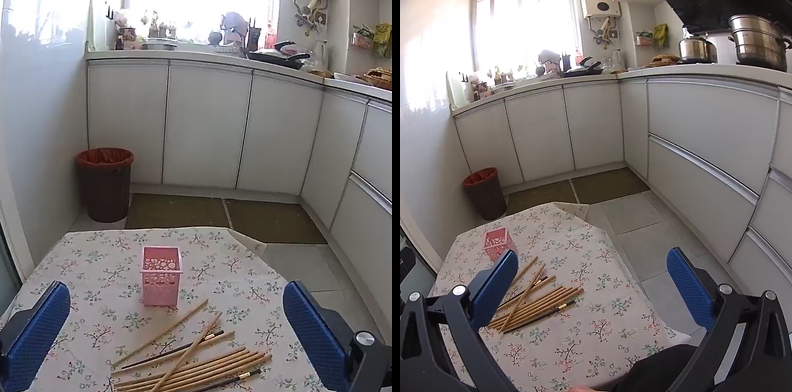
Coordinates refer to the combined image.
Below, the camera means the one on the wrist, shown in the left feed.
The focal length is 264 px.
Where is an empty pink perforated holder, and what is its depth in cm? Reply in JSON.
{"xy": [160, 275], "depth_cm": 46.4}
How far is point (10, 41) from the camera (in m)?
0.48
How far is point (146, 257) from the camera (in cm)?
51.7
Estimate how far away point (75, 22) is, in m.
0.83
